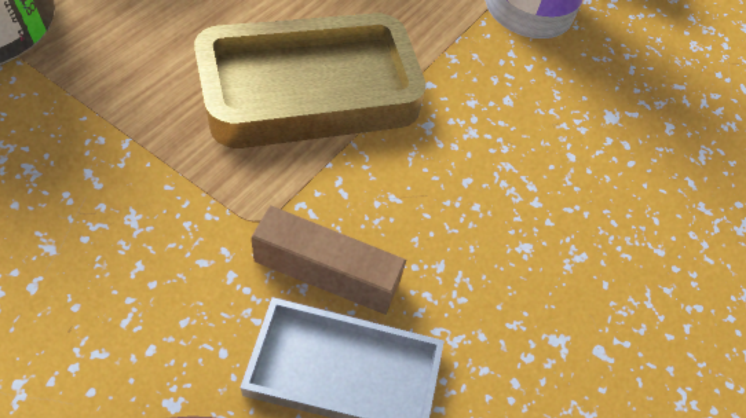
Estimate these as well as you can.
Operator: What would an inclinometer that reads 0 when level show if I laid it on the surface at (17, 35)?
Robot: 90 deg
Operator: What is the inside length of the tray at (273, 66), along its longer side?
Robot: 8.2 centimetres
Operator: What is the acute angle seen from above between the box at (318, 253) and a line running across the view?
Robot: 22 deg
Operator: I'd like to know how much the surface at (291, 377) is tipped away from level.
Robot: 0 deg
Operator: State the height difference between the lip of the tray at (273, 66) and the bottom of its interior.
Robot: 1.0 centimetres
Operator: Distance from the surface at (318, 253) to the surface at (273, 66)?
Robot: 10.8 centimetres
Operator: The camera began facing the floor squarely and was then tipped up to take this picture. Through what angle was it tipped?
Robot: 33 deg
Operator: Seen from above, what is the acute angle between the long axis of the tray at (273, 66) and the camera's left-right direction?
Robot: 14 deg
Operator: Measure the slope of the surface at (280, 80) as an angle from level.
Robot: 0 deg
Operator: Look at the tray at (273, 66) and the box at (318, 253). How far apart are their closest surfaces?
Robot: 4.4 centimetres
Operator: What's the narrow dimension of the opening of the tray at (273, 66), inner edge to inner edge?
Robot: 4.1 centimetres
